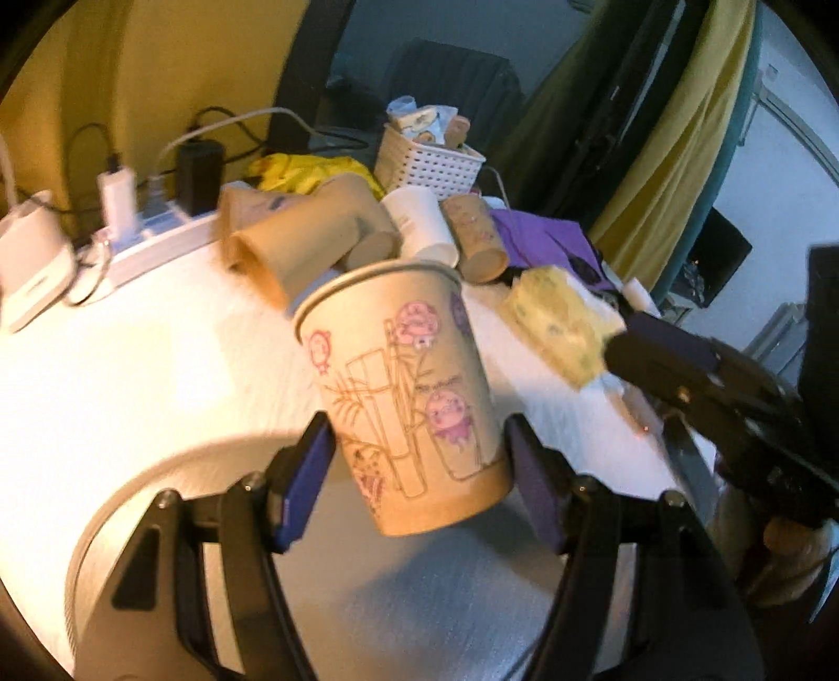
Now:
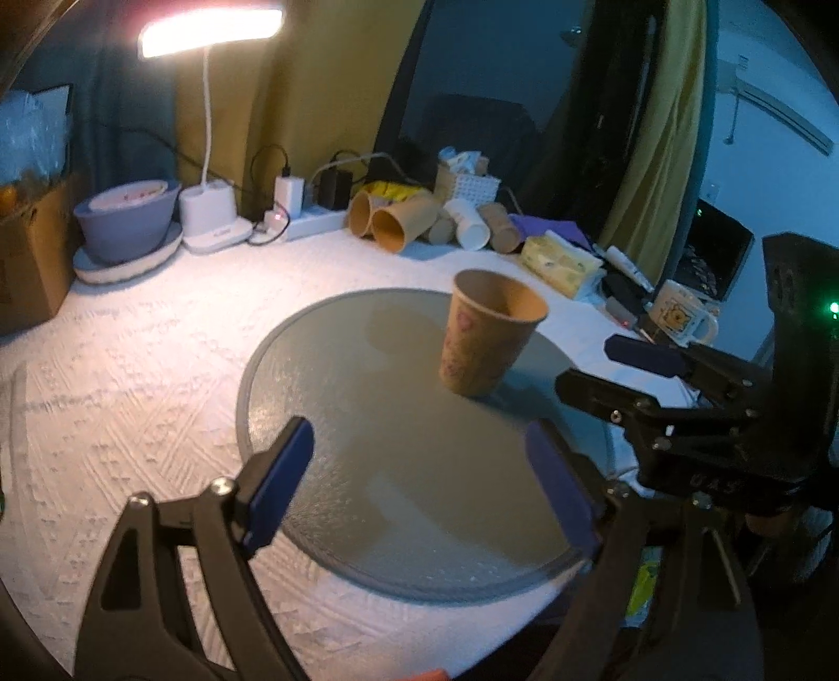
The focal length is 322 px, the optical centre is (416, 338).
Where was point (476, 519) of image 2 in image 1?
out of view
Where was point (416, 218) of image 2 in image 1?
[308, 246]
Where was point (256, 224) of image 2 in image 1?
[83, 254]
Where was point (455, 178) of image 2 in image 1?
[411, 151]
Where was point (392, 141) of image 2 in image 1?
[314, 86]
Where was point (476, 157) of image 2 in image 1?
[449, 117]
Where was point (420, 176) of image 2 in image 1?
[362, 138]
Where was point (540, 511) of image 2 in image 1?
out of view
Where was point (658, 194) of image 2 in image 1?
[670, 191]
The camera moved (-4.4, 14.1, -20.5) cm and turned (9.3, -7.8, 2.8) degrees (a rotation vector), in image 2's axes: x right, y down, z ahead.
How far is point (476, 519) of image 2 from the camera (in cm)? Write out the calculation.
Match in image 1: out of view, so can't triangulate
Depth ≈ 16.7 cm
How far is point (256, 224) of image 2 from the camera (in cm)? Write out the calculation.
Match in image 1: (83, 254)
Lens distortion: too large to triangulate
Depth ≈ 42.4 cm
